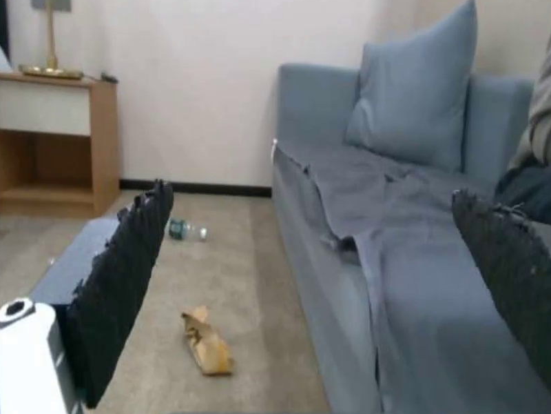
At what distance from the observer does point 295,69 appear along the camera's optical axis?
67.29 inches

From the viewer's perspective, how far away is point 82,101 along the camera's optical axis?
137.4 cm

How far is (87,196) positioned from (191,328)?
3.043ft

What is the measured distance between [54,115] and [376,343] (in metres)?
1.455

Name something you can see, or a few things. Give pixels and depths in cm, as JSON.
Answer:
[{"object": "bottle", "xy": [186, 230], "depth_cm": 140.7}, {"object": "paper bag", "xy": [208, 349], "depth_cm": 81.6}]

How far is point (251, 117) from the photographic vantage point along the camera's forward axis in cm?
187.5

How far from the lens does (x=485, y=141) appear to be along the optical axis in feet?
3.780

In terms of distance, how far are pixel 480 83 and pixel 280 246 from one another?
0.899 metres

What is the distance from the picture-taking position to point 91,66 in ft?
5.645

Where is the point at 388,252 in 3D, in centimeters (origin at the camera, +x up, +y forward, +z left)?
(-5.7, 55.3, -18.8)

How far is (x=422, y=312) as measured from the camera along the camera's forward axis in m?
0.464

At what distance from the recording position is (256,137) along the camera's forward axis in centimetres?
190.1

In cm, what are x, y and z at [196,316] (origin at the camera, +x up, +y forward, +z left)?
(-21.9, 90.4, 21.0)

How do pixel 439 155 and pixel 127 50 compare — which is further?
pixel 127 50

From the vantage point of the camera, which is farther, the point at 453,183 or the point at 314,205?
the point at 453,183

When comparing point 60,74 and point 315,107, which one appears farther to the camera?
point 315,107

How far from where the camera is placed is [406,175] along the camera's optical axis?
3.499ft
